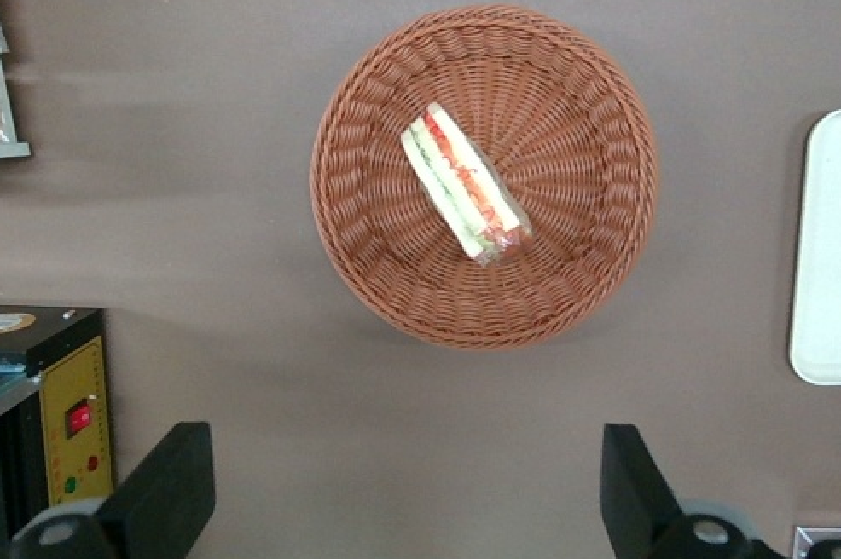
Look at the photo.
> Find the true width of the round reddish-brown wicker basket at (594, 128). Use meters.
Best guess: 0.291 m.
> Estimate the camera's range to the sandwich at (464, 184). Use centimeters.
Approximately 51.8 cm.
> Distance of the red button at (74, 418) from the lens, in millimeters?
Close to 589 mm.
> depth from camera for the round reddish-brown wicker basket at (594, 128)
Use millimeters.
588 mm.
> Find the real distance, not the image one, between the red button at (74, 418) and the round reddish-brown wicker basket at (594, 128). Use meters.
Estimated: 0.532 m.
